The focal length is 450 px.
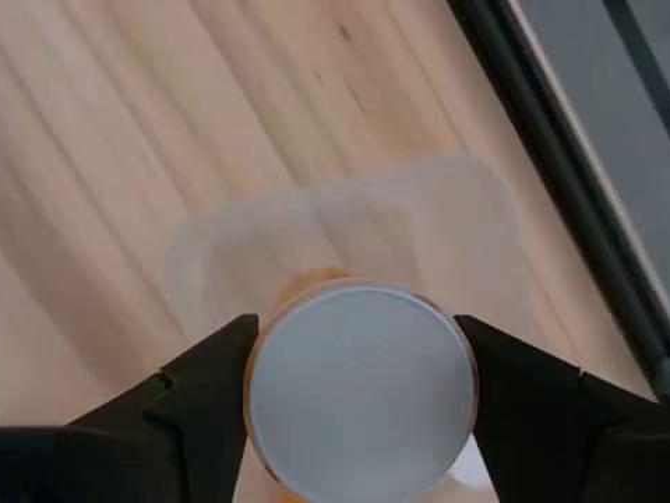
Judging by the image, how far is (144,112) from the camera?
9.06 inches

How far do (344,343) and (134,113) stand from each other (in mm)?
199

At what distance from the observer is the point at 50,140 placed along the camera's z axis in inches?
8.67

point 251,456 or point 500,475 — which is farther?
point 251,456

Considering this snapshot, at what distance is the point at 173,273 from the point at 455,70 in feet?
0.650

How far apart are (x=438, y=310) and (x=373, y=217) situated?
0.559ft

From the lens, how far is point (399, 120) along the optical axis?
26.1cm

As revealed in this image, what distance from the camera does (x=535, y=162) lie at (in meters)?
0.278

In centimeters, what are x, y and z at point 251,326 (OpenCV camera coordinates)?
(-1.8, 1.6, 9.7)

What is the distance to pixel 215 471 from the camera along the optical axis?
7.3cm

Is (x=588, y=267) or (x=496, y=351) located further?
(x=588, y=267)

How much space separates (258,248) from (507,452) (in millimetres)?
180

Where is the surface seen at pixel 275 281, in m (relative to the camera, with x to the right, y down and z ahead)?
(-0.032, 0.016, 0.244)

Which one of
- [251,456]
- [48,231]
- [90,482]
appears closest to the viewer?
[90,482]

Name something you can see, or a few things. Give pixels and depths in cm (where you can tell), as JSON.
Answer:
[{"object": "white cap", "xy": [358, 384], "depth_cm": 8.5}, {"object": "clear tub", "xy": [432, 210]}]

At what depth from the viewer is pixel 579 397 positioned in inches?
2.61

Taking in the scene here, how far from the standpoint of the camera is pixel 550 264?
0.281m

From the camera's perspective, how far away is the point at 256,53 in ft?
0.796
